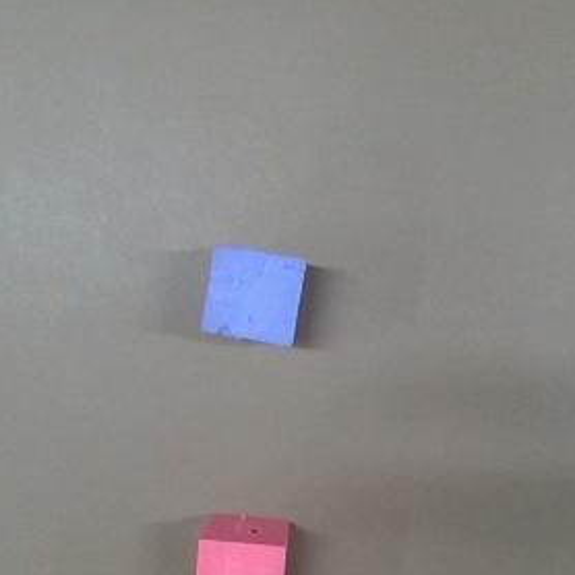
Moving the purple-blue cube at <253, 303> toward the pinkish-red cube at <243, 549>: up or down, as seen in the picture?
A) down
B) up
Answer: A) down
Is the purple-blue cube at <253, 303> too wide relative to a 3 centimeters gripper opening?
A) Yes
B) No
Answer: A) Yes
